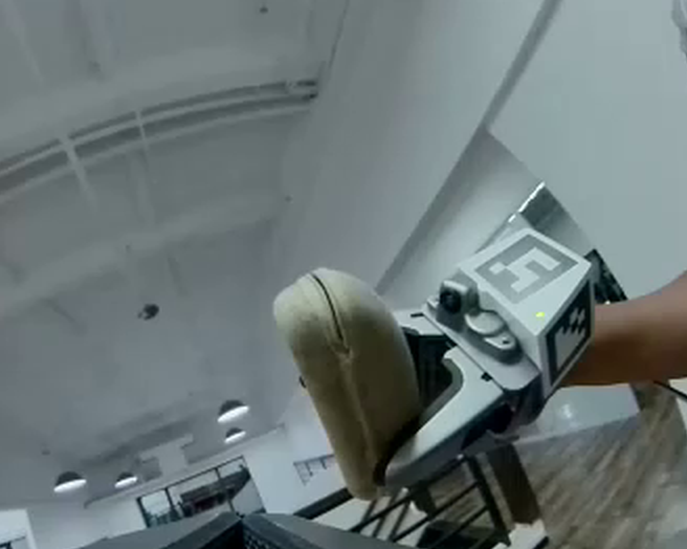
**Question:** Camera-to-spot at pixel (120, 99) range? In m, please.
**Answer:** About 1.6 meters.

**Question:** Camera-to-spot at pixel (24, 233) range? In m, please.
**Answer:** About 1.9 meters.

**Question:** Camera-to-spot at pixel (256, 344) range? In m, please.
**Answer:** About 6.3 meters.

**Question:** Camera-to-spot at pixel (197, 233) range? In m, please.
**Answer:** About 3.3 meters.

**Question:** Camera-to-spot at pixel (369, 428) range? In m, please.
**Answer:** About 0.2 meters.

